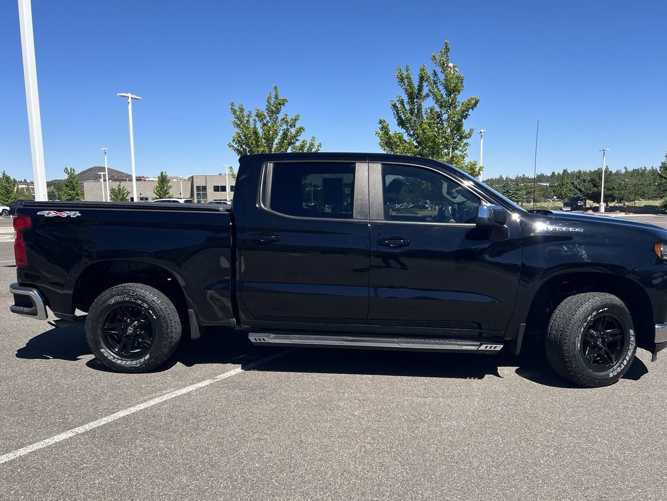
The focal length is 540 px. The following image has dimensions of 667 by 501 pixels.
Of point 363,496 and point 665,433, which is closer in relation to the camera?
point 363,496

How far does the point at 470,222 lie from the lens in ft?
14.6

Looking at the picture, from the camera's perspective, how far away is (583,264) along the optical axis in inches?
172

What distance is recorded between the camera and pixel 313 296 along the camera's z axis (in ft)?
15.0

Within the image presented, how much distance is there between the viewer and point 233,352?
5.61 meters

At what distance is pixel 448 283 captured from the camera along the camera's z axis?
442 cm

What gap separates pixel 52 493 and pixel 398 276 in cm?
280

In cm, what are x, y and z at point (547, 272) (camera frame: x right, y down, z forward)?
(175, 18, 436)

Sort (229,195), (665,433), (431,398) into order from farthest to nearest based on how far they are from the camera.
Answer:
1. (229,195)
2. (431,398)
3. (665,433)

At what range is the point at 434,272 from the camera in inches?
174

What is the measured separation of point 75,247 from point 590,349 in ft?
14.8

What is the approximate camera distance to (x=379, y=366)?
509 centimetres

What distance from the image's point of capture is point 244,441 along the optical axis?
137 inches

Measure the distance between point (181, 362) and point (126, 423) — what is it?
149 centimetres

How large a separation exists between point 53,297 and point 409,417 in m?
3.36

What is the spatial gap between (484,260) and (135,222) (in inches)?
118

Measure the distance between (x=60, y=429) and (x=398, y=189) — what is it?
10.3 ft

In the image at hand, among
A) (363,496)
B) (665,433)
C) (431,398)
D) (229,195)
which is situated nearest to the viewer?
(363,496)

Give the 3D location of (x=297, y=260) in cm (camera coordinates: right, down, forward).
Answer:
(-30, 8, 452)

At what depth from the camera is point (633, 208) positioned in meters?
64.2

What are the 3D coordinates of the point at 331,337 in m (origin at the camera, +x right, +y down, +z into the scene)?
(-0.01, 0.75, 4.58)

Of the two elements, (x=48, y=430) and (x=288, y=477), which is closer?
(x=288, y=477)

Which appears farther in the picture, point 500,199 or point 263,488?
point 500,199
